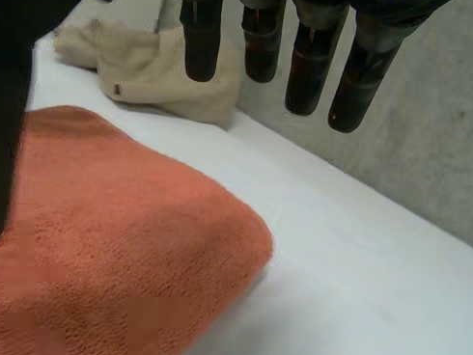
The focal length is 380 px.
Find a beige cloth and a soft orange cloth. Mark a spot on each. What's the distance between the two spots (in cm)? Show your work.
Beige cloth: pixel (138, 65), depth ≈ 61.6 cm
Soft orange cloth: pixel (40, 335), depth ≈ 15.3 cm
Difference in the image plane ≈ 29.5 cm
Depth difference = 61.6 − 15.3 = 46.3 cm
Distance = √(difference in the image plane² + depth difference²) = √(29.5² + 46.3²) = 54.9 cm
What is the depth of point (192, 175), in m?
0.27
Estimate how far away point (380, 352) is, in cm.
25.9
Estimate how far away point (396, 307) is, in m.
0.32
